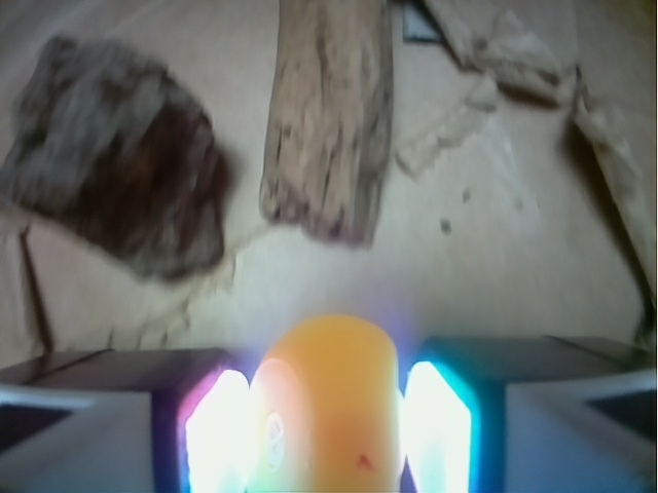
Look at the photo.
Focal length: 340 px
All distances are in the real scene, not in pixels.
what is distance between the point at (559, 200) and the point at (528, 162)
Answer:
About 10 mm
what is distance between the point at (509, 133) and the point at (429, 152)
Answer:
About 17 mm
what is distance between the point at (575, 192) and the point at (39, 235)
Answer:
About 118 mm
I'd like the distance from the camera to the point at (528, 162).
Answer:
About 67 mm
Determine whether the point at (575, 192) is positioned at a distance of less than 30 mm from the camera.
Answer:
Nope
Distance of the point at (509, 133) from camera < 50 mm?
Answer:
Nope
